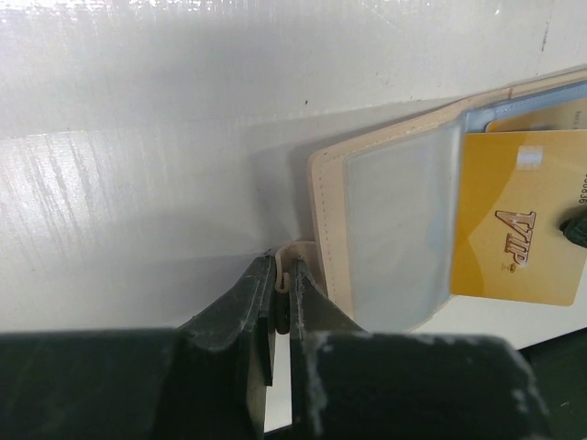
The forward distance from the fingertips along the gripper's axis to the gold credit card at (570, 115) is 5.7cm.
The TCP must translate sideways to align with the gold credit card at (570, 115), by 12.5cm right.
